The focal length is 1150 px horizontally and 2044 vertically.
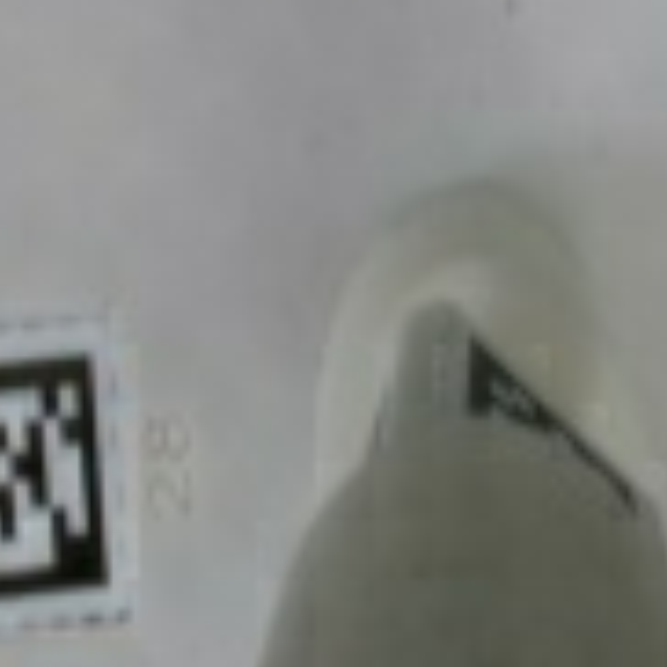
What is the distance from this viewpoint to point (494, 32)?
16.2 cm

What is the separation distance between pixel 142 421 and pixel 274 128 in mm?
31

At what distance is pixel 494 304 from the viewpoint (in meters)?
0.164

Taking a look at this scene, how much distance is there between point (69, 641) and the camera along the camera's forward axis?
0.572 ft

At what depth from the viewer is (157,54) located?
16.3 cm

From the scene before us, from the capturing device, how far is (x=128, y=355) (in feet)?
0.553

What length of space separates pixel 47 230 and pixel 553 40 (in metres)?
0.073

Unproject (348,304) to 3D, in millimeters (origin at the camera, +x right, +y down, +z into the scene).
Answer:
(2, -2, 168)

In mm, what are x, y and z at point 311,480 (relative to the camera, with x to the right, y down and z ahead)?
(-3, 12, 171)

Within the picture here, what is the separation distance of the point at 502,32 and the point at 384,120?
1.8 centimetres

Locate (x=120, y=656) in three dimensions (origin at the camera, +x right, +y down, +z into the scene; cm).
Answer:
(-3.2, 2.7, 17.5)

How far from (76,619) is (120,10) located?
0.051 m

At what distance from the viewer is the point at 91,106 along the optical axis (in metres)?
0.164

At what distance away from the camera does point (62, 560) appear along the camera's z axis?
6.80 inches

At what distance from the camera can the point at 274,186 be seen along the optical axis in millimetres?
165

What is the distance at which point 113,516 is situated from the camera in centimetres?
17.2
